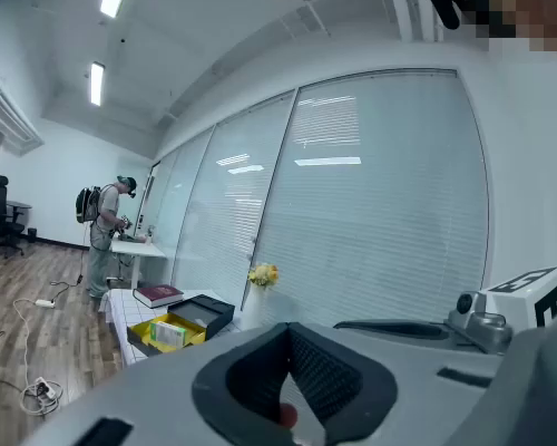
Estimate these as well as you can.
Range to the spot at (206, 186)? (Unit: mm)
About 1522 mm

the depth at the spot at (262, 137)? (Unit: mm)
About 1228 mm

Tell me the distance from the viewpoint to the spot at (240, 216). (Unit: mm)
About 1126 mm

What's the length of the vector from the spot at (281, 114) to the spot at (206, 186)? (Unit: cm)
About 90.5 cm

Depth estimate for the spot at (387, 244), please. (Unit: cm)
About 59.1 cm

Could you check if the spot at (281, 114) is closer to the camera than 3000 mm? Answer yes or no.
Yes

